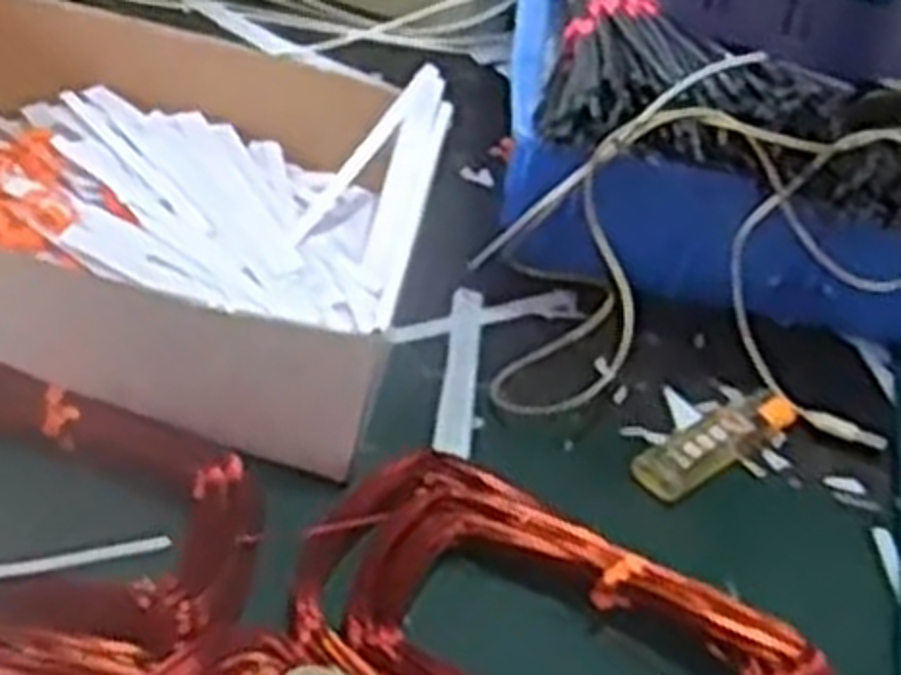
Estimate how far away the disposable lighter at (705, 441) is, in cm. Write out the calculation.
Edges: (640, 487), (791, 401)
True span ≈ 7.3 cm
Span in pixels = √((791 − 640)² + (487 − 401)²) = 174 px
Focal length ≈ 1480 px
Distance from the camera = focal length × true span ÷ span in pixels = 1480 × 7.3 ÷ 174 = 62.1 cm
